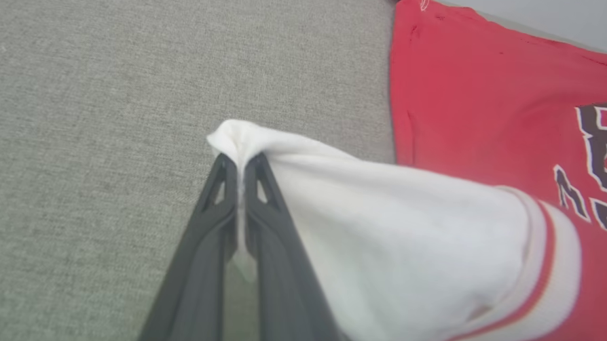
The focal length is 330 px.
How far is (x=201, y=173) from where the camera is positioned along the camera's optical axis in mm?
150

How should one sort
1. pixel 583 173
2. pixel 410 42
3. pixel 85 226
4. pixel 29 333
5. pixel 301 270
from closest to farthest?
pixel 301 270 → pixel 29 333 → pixel 85 226 → pixel 583 173 → pixel 410 42

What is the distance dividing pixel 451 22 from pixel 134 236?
311mm

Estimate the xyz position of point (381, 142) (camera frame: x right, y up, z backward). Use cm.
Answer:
(4.3, 1.7, -19.5)

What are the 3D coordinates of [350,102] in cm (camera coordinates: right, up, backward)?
(2.8, 4.2, -20.6)

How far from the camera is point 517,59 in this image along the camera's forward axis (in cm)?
30.1

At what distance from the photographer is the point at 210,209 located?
0.256 ft

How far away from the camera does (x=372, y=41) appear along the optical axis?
0.849 feet

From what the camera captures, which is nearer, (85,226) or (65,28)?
(85,226)

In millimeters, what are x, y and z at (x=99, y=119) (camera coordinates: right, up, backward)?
(-99, 24, -147)

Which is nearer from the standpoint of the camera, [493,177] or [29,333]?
[29,333]

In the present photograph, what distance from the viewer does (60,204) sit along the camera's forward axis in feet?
0.401

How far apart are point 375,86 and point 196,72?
4.57 inches

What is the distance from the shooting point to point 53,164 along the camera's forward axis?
12.9 cm

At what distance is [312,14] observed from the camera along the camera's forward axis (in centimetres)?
26.3

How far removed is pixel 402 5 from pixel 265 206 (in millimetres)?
286

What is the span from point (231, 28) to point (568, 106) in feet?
0.845

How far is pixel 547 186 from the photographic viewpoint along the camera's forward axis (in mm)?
211

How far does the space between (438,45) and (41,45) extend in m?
0.282

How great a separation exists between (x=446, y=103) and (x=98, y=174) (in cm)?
21.1

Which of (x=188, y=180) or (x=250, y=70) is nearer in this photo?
(x=188, y=180)

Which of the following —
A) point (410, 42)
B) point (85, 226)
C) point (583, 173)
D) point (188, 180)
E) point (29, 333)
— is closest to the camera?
point (29, 333)

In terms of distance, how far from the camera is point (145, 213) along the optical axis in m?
0.132
